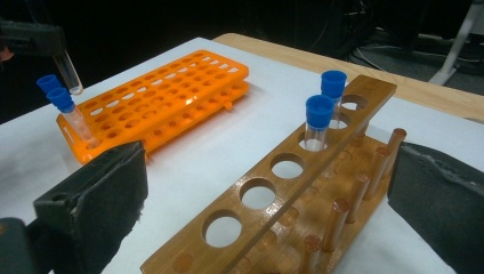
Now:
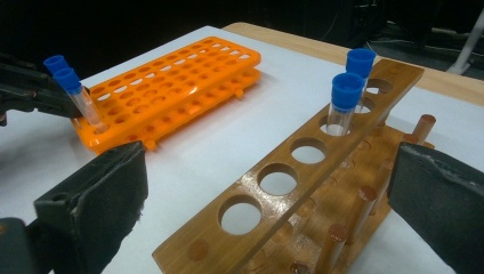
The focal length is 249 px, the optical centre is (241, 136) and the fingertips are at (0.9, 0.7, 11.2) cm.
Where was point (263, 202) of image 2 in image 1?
[243, 216]
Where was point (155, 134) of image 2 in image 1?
[147, 147]
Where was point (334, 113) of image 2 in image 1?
[310, 130]
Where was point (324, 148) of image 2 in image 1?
[302, 163]
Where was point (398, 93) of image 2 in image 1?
[372, 108]
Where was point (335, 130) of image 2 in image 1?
[312, 145]
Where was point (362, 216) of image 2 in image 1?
[338, 226]
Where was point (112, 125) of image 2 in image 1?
[104, 139]
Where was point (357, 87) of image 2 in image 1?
[329, 108]
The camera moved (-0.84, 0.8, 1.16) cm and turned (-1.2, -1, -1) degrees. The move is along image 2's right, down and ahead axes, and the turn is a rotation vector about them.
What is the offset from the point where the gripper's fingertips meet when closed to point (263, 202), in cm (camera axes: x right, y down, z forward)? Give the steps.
Same point in image 1: (243, 216)
Lens distortion: small
With the camera's turn undone = (243, 216) rotated by (1.2, 1, 1) degrees = (246, 210)
Parallax in x = 246 − 263 = -17 px
Pixels from centre = 246 − 241 = 5 px
Depth = (focal length × move right − pixels from centre × move ahead) / parallax = (249 × (-0.84) − 5 × 1.16) / (-17) = (-209.16 − 5.8) / (-17) = -214.96 / (-17) = 12.6 cm
Right of the camera = (x − centre x) × depth / focal length = (263 − 241) × 12.6 / 249 = 1.1 cm
Down from the camera = (y − centre y) × depth / focal length = (202 − 136) × 12.6 / 249 = 3.3 cm
From the fingertips = (right, down, depth) − fingertips = (1.1, 3.3, 12.6) − (0.9, 0.7, 11.2) = (0.2, 2.6, 1.4) cm
Would the fingertips close on that exact spot? no
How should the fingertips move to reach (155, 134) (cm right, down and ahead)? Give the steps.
Same point in image 1: (147, 147)
Lens distortion: small
With the camera's turn undone = (147, 147) rotated by (1.2, 1, 1) degrees = (152, 140)
Parallax in y = 140 − 134 = 6 px, too small to triangulate
Depth by eye ≈ 29.0 cm
Right of the camera = (x − centre x) × depth / focal length = (155 − 241) × 29.0 / 249 = -10.0 cm
Down from the camera = (y − centre y) × depth / focal length = (134 − 136) × 29.0 / 249 = -0.2 cm
From the fingertips = (right, down, depth) − fingertips = (-10.0, -0.2, 29.0) − (0.9, 0.7, 11.2) = (-10.9, -0.9, 17.8) cm
Would the fingertips close on that exact spot? no
